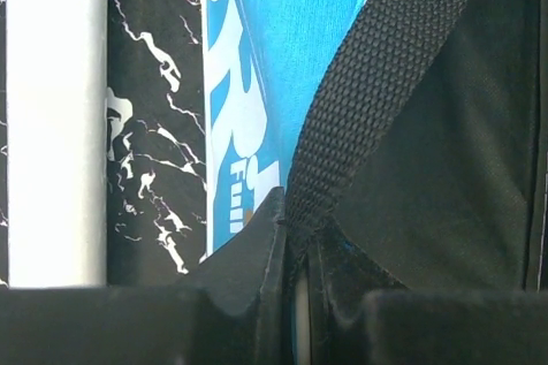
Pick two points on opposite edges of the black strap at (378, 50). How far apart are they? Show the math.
Actual span ≈ 1.7 cm
Edges: (349, 32), (421, 77)
Apparent span = sqrt((421 - 349)^2 + (77 - 32)^2) = 85 px
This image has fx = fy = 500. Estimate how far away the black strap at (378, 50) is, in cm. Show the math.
Distance = focal length * actual span / apparent span = 500 * 1.7 / 85 = 10.0 cm
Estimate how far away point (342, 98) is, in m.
0.098
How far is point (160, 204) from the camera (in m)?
0.391
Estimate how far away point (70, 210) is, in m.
0.345
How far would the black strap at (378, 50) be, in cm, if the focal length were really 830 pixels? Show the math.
Distance = focal length * actual span / apparent span = 830 * 1.7 / 85 = 16.6 cm
